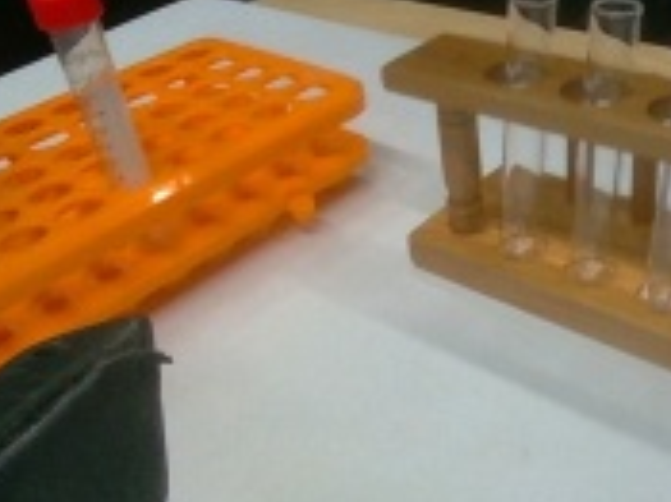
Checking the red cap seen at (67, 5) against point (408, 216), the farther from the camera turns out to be point (408, 216).
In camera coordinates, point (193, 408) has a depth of 11.6 inches.
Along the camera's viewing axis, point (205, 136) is 14.1 inches out.
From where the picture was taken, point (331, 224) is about 14.8 inches away.
